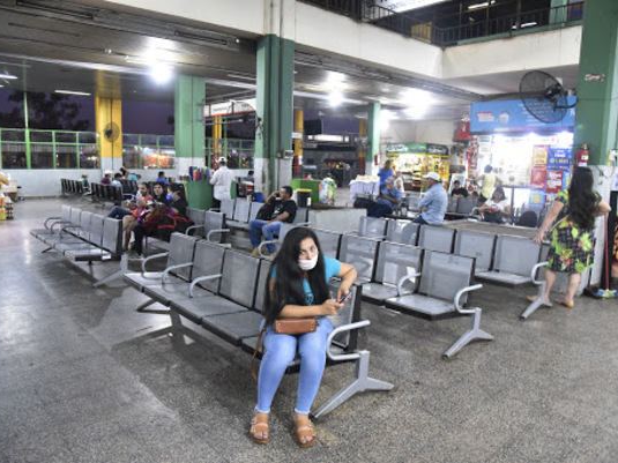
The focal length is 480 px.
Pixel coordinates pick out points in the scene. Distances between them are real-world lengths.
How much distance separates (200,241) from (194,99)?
41.8 feet

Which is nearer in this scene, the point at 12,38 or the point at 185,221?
the point at 185,221

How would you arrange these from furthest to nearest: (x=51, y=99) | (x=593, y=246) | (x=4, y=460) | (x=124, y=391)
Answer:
(x=51, y=99) → (x=593, y=246) → (x=124, y=391) → (x=4, y=460)

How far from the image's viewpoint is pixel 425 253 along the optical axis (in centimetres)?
447

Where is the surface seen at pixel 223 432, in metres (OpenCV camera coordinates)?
(-0.53, 1.24, 2.95)

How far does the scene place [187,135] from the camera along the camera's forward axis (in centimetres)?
1649

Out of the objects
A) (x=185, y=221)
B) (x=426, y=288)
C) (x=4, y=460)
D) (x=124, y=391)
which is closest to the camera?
(x=4, y=460)

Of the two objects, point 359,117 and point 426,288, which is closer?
point 426,288

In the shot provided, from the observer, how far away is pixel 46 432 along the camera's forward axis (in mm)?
2934

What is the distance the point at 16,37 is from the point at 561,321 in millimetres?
12427

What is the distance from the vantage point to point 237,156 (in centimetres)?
3043

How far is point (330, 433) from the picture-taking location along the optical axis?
2967 millimetres

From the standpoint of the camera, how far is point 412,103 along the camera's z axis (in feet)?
73.4

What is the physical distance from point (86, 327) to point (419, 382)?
3.29 m

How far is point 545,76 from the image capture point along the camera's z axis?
7.08 metres

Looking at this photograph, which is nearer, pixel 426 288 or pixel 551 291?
pixel 426 288

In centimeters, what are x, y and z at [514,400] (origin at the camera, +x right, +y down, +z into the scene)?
(149, 122, 344)

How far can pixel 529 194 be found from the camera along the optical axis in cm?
1237

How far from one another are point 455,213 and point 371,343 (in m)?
7.84

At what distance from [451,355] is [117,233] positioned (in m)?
4.54

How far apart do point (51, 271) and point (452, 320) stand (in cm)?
579

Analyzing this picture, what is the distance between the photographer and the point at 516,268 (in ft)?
18.1

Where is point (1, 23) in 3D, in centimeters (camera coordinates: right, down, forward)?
(-626, -424, 984)
